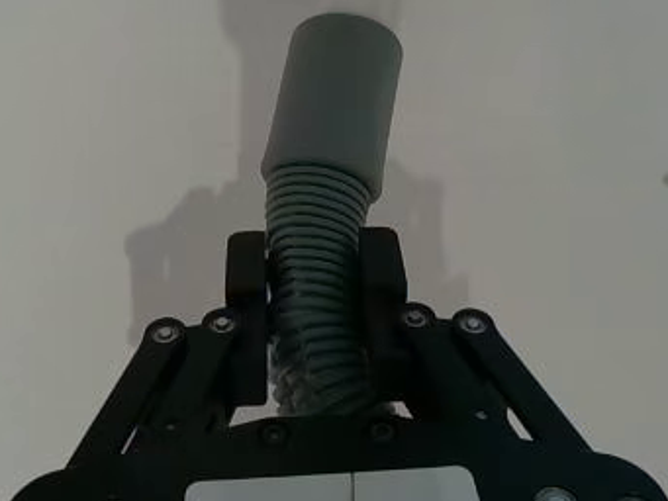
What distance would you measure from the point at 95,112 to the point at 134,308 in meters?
0.055

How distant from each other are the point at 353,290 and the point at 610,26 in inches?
6.05

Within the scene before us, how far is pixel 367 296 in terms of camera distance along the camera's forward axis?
159mm

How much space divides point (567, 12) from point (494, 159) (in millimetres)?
57

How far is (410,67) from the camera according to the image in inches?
9.27

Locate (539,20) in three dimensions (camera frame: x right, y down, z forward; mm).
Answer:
(67, -75, 249)

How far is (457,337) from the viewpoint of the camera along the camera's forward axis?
0.151 metres

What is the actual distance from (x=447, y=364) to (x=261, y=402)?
0.037m

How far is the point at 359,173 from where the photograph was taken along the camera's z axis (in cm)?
16.9

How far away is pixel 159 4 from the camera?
0.212 meters

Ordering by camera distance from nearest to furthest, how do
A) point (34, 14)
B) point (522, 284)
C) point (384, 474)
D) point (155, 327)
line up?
point (384, 474)
point (155, 327)
point (34, 14)
point (522, 284)

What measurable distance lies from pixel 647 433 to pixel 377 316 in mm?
146

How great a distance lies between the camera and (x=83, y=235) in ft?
0.678

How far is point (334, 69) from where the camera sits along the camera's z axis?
0.551 ft

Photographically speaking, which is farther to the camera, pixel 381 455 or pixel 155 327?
pixel 155 327

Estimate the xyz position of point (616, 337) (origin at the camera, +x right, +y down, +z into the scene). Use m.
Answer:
(0.090, 0.027, 0.256)

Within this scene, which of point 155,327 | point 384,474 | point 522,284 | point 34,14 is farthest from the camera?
point 522,284

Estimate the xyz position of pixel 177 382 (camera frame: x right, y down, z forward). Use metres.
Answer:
(-0.029, 0.024, 0.142)

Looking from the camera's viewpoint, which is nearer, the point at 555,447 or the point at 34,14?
the point at 555,447

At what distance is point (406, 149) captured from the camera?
0.771ft

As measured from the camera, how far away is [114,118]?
0.209 meters

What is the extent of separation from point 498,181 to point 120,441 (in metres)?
0.154

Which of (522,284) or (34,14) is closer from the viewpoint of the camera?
(34,14)
